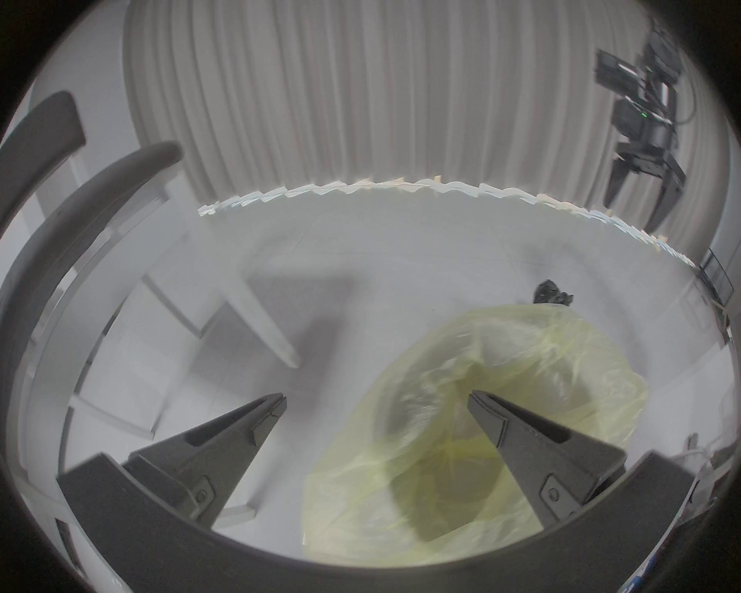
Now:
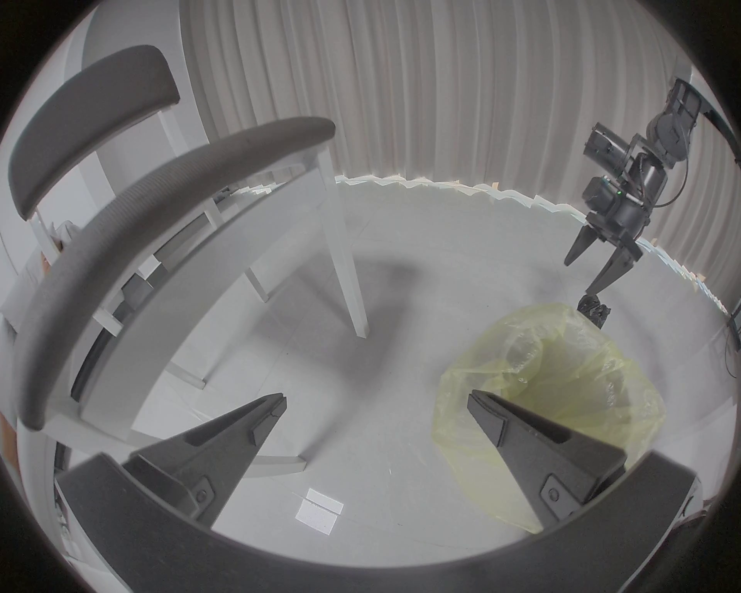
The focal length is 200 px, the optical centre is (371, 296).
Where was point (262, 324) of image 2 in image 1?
[198, 363]
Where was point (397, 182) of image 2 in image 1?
[337, 189]
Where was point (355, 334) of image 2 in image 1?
[285, 365]
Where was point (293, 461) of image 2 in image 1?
[243, 510]
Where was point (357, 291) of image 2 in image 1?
[267, 322]
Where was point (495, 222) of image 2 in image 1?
[439, 216]
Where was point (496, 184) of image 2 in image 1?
[438, 177]
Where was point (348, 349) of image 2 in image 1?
[282, 383]
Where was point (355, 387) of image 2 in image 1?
[292, 425]
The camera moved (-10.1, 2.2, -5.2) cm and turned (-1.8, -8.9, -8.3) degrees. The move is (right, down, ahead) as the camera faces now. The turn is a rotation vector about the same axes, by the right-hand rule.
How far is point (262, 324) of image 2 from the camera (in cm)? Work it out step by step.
Match in image 1: (198, 363)
Lens distortion: too large to triangulate
Estimated depth ≈ 56.4 cm
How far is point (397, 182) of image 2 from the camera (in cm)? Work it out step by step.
Match in image 1: (337, 189)
Lens distortion: too large to triangulate
Estimated depth ≈ 120.4 cm
